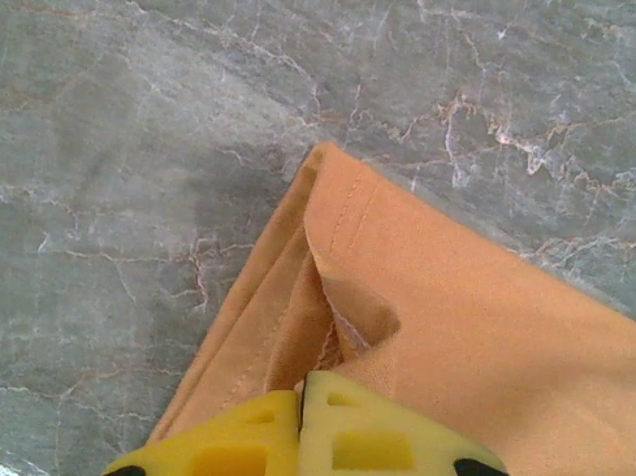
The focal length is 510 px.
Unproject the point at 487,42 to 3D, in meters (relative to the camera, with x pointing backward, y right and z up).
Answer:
(-0.156, 0.052, 0.060)

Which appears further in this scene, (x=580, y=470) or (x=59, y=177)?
(x=580, y=470)

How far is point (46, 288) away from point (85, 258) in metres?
0.014

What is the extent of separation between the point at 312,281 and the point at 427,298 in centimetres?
3.7

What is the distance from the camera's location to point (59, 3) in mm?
136

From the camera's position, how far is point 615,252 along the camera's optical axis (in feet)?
0.561

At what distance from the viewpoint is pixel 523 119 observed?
16.1cm

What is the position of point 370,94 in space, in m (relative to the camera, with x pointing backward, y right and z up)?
(-0.152, 0.016, 0.043)

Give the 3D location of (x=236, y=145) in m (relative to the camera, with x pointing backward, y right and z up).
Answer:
(-0.148, -0.024, 0.027)

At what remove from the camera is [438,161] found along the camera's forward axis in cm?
15.8

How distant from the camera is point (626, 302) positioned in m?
0.174

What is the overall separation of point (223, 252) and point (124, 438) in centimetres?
6.3

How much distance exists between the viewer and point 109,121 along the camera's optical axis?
0.463ft

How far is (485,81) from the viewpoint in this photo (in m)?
0.157

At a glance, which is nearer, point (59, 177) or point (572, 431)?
point (59, 177)

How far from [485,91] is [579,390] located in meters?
0.101

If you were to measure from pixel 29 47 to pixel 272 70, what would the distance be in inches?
2.68

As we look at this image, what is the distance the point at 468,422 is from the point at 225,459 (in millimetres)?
114

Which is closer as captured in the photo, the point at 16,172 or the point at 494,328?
the point at 16,172

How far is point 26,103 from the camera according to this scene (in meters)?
0.137

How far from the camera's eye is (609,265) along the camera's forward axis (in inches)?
6.74
